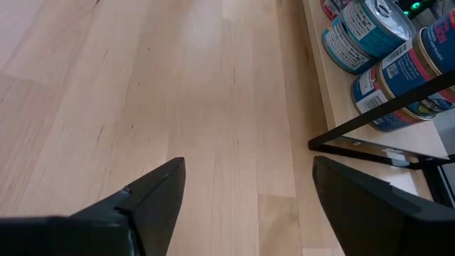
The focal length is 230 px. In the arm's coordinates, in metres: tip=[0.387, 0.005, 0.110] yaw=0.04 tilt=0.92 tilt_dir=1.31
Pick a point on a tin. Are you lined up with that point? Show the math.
Tin: pixel (379, 27)
Where the gripper would land, going straight down: (192, 207)
Gap right in the picture ≈ 0.162 m
Gap up in the picture ≈ 0.176 m
Picture right, in the arm's axes = (cos(yaw), sin(yaw)) = (cos(0.04), sin(0.04)) = (0.999, 0.040)
Picture up, in the arm's axes = (-sin(yaw), cos(yaw)) = (-0.040, 0.999)
Move = gap right × picture right + gap up × picture up = 0.162 × (0.999, 0.040) + 0.176 × (-0.040, 0.999) = (0.155, 0.182) m
Target = tip + move = (0.387, 0.005) + (0.155, 0.182) = (0.542, 0.187) m
Length of the move = √(0.155² + 0.182²) = 0.239 m
Lined up (within 0.02 m)? 0.239 ≥ 0.02, so no
